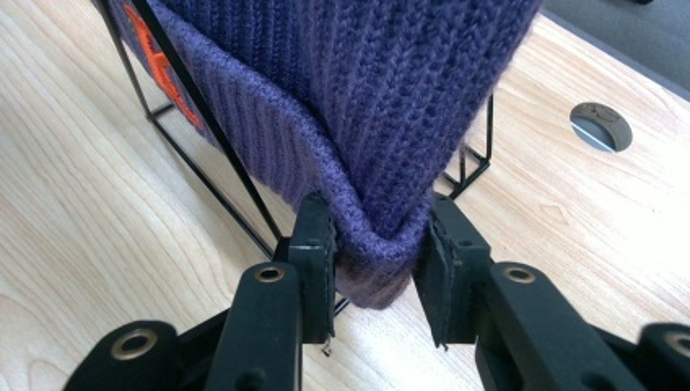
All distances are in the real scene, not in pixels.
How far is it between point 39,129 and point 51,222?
0.248ft

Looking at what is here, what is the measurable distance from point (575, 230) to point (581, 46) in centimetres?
19.2

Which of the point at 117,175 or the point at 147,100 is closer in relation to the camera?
the point at 117,175

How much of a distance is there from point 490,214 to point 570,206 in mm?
60

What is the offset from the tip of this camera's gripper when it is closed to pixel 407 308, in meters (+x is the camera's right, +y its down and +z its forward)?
(0.028, 0.060, 0.095)

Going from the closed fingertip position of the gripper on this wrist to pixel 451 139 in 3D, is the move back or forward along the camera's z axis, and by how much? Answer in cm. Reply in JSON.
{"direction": "back", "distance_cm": 4.4}

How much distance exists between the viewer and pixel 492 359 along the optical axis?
0.066m

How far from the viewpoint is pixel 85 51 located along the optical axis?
27.8cm

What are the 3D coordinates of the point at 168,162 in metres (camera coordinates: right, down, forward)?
(-0.119, -0.022, 0.239)

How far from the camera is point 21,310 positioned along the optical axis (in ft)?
0.629

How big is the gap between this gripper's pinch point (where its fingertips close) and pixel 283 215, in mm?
125

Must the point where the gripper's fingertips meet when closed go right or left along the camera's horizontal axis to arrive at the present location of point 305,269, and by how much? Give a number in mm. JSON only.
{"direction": "left", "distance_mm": 17}

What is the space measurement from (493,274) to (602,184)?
246 mm

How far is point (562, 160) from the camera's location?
263 millimetres

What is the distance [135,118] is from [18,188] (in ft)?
0.269

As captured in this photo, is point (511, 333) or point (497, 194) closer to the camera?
point (511, 333)

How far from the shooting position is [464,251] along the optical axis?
74 millimetres

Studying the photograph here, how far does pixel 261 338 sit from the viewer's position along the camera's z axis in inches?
2.06

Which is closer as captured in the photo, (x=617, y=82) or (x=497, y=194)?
(x=497, y=194)

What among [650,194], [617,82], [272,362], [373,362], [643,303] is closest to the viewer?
[272,362]

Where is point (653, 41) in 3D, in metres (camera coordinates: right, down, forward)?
(1.073, -0.533, 1.222)

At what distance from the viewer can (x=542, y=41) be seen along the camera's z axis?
0.322 meters

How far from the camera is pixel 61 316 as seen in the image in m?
0.191

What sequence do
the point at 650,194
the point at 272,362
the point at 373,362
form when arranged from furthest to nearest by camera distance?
the point at 650,194 > the point at 373,362 > the point at 272,362

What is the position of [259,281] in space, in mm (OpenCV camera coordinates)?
(-15, 16, 64)

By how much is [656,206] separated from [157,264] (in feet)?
1.111

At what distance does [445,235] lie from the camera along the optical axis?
0.268 feet
